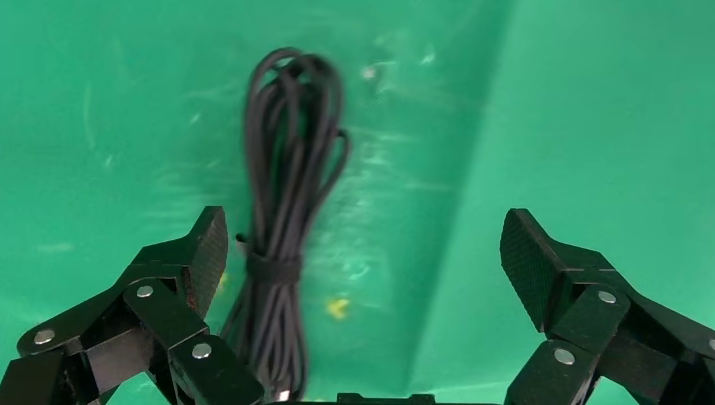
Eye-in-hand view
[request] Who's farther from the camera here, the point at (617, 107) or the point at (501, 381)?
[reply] The point at (501, 381).
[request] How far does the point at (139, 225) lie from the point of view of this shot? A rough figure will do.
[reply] 213 mm.
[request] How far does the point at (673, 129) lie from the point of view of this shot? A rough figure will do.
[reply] 205 mm.
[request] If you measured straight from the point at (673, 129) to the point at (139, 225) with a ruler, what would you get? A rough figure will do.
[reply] 260 mm.
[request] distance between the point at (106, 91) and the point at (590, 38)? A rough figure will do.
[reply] 224 mm.
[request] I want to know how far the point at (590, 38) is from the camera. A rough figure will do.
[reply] 197 mm.
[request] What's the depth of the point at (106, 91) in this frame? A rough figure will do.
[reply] 200 mm.
